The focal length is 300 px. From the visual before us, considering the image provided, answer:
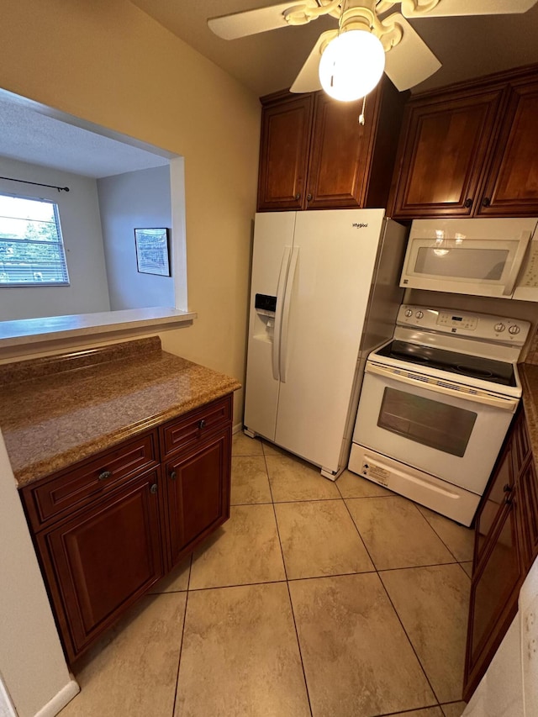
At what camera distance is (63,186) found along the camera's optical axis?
12.7ft

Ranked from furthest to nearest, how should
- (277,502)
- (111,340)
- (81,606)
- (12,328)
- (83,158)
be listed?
(83,158) > (277,502) > (111,340) > (12,328) > (81,606)

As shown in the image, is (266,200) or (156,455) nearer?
(156,455)

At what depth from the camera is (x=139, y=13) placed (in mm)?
1276

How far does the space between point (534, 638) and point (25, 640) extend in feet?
4.20

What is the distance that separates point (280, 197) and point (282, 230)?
10.1 inches

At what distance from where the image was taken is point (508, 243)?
1.58 meters

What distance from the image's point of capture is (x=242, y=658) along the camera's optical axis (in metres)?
1.17

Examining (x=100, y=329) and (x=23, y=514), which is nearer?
(x=23, y=514)

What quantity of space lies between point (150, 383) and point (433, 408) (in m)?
1.58

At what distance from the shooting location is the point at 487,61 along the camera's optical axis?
1438mm

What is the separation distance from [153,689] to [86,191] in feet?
16.7

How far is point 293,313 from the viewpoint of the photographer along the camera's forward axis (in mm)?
1966

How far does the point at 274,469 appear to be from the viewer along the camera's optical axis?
2.20 m

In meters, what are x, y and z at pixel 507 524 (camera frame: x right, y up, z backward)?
(0.89, -0.62, -1.11)

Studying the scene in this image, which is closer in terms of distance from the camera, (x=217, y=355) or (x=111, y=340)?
(x=111, y=340)

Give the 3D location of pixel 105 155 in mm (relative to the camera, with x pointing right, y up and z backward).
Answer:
(-1683, 2085, -3045)

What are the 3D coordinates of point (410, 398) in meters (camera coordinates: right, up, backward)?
(0.87, -0.24, -1.82)

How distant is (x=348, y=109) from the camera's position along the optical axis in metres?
1.60

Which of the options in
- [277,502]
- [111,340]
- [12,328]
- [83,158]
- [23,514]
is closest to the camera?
[23,514]

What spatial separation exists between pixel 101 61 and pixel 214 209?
0.78 meters

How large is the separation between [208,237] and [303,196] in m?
0.65

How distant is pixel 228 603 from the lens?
1344 mm
